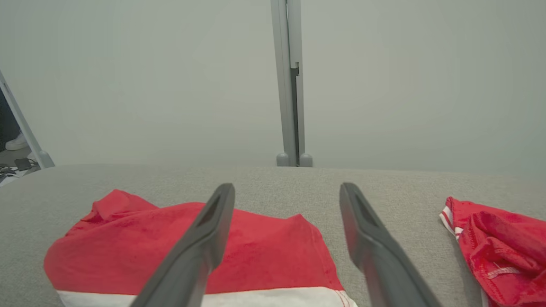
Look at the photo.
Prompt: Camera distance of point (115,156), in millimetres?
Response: Roughly 998 mm.

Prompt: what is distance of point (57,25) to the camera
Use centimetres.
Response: Roughly 80.6 cm.

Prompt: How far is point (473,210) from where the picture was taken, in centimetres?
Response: Roughly 28.4 cm.

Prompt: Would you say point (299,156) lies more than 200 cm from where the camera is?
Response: No.

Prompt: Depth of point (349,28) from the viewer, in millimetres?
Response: Roughly 633 mm.

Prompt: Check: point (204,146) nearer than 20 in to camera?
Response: No.

